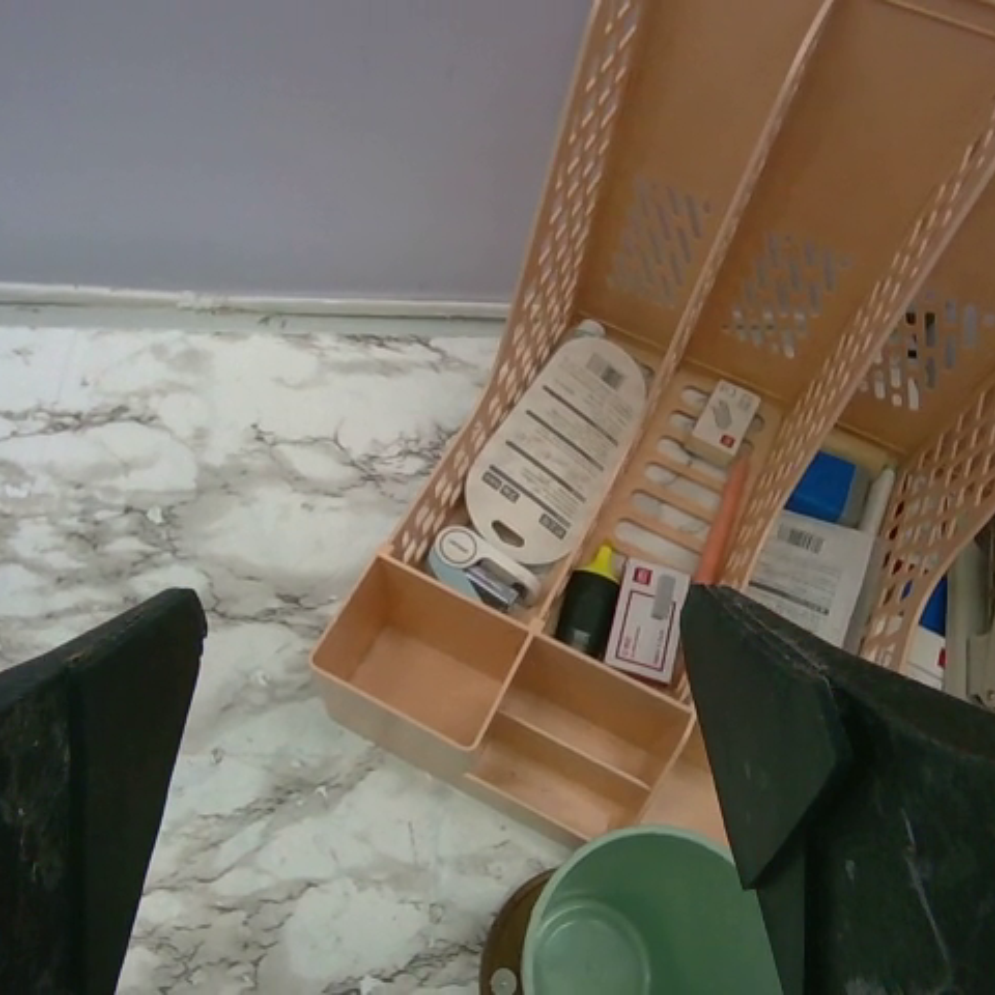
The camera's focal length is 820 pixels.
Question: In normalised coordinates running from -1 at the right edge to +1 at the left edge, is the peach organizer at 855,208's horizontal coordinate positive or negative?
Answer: negative

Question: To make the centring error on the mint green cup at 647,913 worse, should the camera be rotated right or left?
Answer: left

